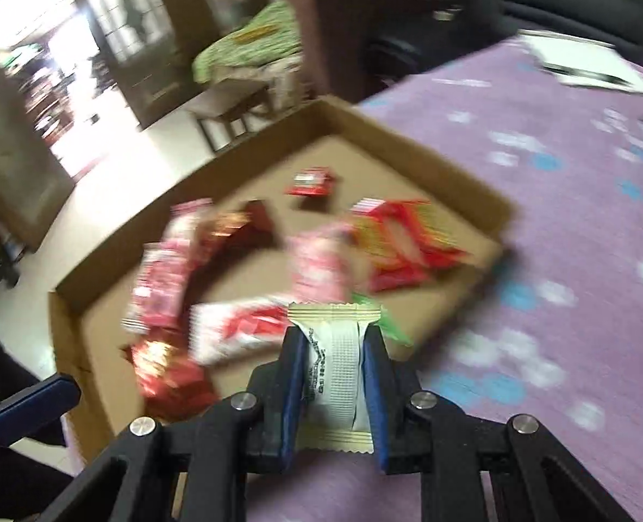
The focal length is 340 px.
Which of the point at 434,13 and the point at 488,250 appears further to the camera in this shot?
the point at 434,13

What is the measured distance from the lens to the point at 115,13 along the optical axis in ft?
5.726

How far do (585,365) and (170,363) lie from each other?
240 millimetres

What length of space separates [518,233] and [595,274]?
0.064 m

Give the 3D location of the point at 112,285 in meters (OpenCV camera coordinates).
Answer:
(-0.180, 0.023, 0.248)

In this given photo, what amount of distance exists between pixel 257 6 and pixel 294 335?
3.412 m

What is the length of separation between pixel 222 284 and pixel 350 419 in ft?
0.481

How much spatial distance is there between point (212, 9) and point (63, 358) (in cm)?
320.3

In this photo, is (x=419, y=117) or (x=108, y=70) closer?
(x=419, y=117)

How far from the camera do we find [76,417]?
15.3 centimetres

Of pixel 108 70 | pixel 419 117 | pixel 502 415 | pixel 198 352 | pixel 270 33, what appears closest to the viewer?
pixel 502 415

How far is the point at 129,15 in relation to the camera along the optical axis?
1837mm

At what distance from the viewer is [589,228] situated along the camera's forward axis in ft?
0.609

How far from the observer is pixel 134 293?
0.215 meters

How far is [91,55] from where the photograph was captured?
281.2 cm

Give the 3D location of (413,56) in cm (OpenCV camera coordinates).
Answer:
(32.0, -72.1, 98.6)

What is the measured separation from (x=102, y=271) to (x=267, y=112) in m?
1.162

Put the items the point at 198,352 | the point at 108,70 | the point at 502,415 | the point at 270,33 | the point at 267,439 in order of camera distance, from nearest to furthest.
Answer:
the point at 267,439 → the point at 502,415 → the point at 198,352 → the point at 270,33 → the point at 108,70

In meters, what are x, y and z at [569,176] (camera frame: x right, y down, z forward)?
(0.205, -0.068, 0.215)

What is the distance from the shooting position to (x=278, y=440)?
6.9cm

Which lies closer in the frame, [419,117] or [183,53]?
[419,117]

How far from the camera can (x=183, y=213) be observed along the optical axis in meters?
0.223

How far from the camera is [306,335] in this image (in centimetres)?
11.8
